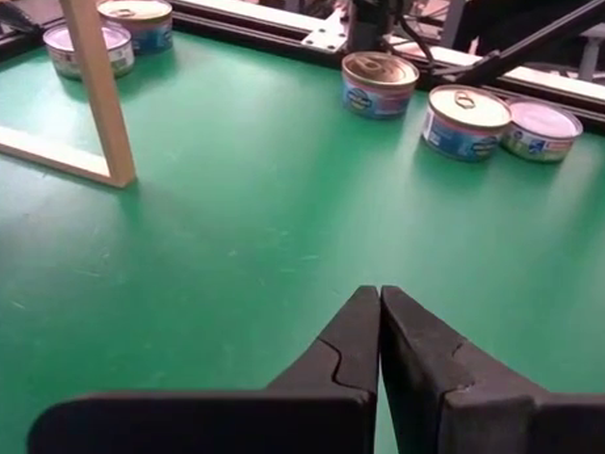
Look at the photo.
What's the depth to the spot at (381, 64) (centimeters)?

49.0 cm

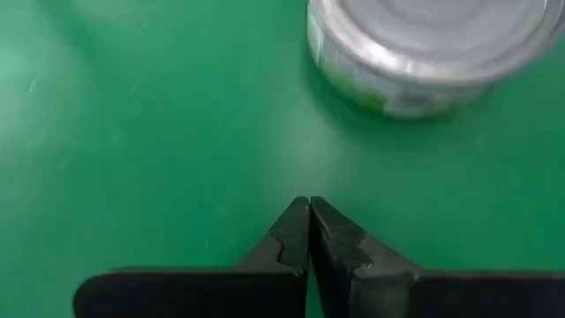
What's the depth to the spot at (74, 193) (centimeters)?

11.6 cm

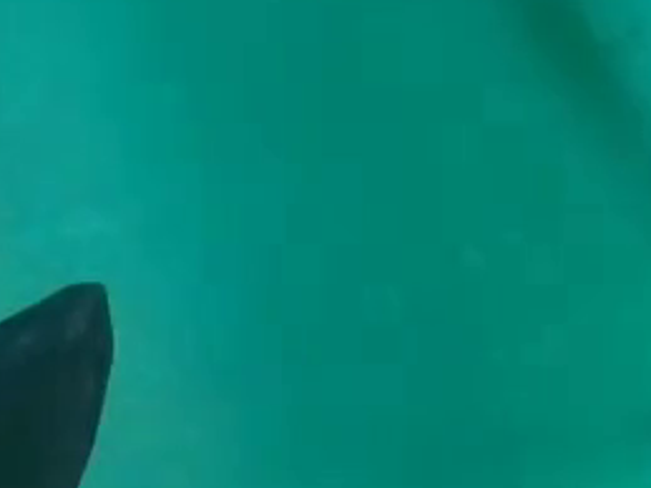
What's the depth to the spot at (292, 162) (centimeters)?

32.3 cm

